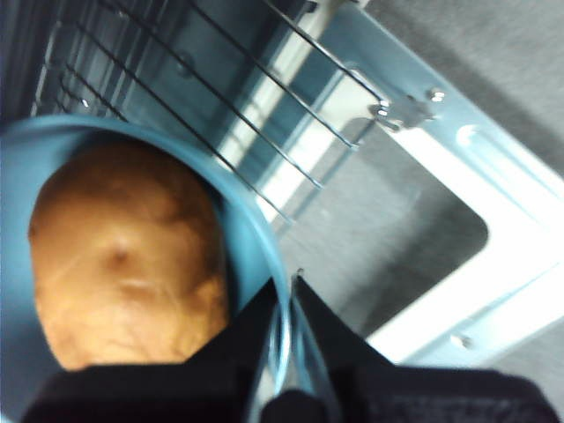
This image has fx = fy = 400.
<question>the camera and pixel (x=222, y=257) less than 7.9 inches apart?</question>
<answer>yep</answer>
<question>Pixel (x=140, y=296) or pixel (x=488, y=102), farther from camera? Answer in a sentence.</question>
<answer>Between pixel (x=488, y=102) and pixel (x=140, y=296), the one that lies farther from the camera is pixel (x=488, y=102).</answer>
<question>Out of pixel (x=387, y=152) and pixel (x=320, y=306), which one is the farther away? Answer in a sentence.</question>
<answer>Between pixel (x=320, y=306) and pixel (x=387, y=152), the one that lies farther from the camera is pixel (x=387, y=152).</answer>
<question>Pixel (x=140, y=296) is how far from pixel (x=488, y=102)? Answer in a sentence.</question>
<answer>Measured in 3D, the distance from pixel (x=488, y=102) to pixel (x=140, y=296) is 7.5 inches.</answer>
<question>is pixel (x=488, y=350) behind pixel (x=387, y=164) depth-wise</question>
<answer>nope</answer>
